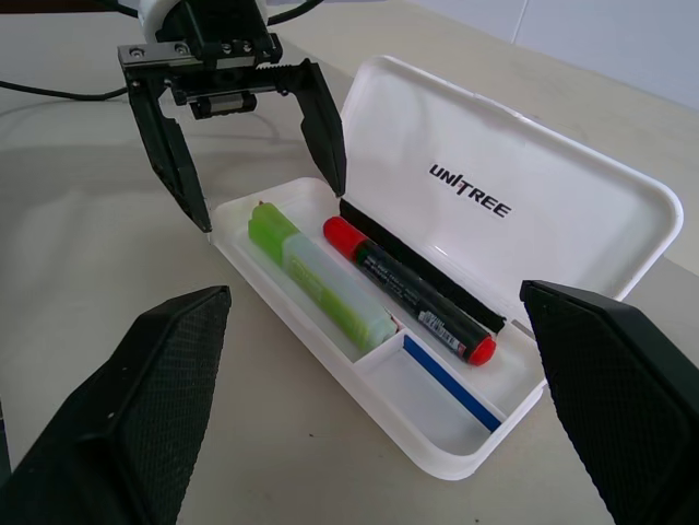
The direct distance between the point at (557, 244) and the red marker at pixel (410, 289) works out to 8 centimeters.
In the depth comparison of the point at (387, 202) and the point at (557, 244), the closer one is the point at (557, 244).
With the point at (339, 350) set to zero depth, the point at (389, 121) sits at 5 centimeters.
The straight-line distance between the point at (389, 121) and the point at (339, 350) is 14 centimeters.
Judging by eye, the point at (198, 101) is 23 centimeters from the camera.
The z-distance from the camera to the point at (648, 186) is 17 centimeters.
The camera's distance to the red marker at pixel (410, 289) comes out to 23 centimeters.
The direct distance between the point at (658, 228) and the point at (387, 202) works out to 14 centimeters.
